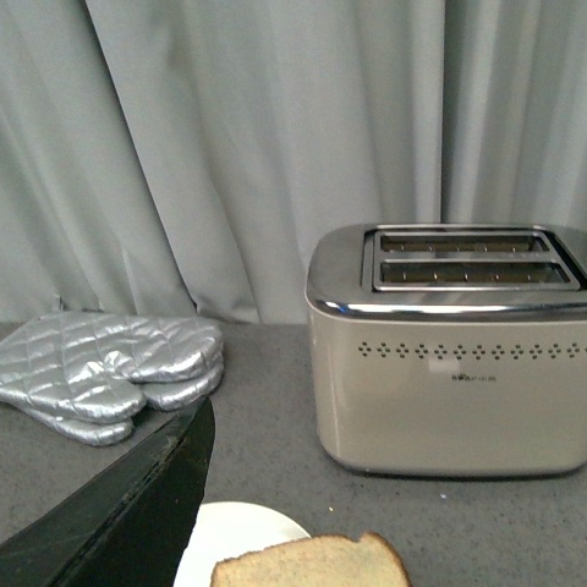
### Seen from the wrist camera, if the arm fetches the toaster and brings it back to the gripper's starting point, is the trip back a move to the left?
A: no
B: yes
B

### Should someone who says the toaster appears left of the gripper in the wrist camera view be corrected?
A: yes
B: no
A

